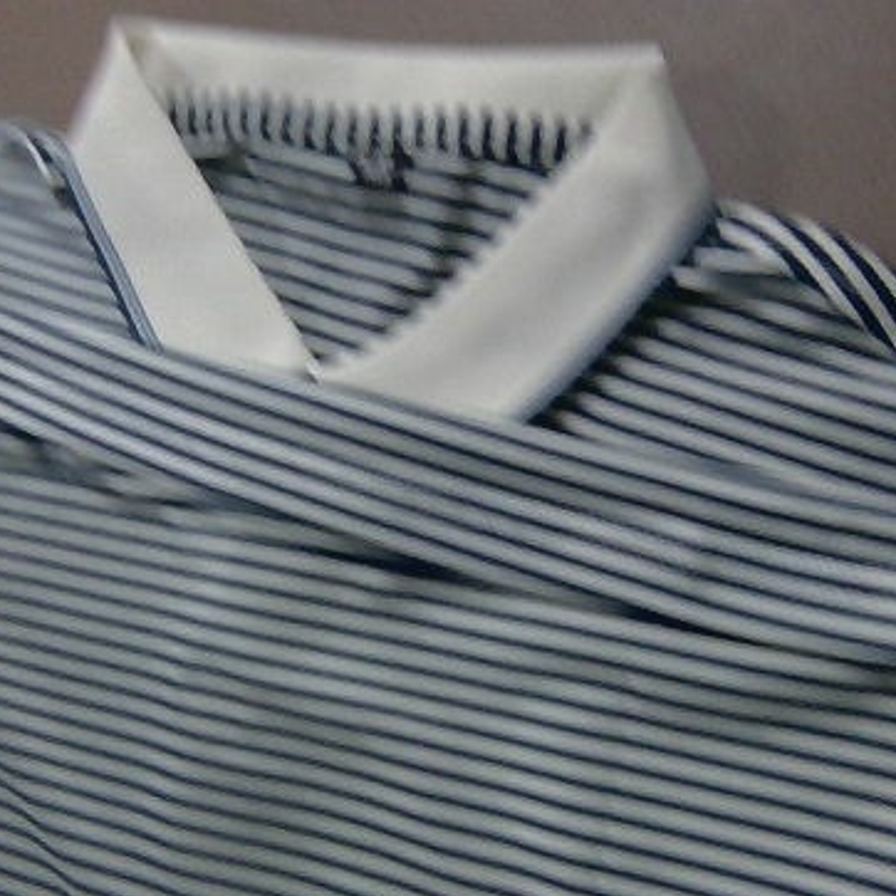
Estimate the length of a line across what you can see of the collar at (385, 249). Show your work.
Real span ≈ 9.8 cm
Edges: (378, 394), (395, 48)
Span in pixels = sqrt((395 - 378)^2 + (394 - 48)^2) = 346 px
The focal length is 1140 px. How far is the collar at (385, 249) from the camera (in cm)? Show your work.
Distance from the camera = focal length * real span / span in pixels = 1140 * 9.8 / 346 = 32.3 cm
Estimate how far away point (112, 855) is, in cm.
32.8
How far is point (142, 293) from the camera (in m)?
0.336
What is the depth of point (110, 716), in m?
0.331
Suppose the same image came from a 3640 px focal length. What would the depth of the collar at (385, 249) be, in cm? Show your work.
Distance from the camera = focal length * real span / span in pixels = 3640 * 9.8 / 346 = 103.1 cm
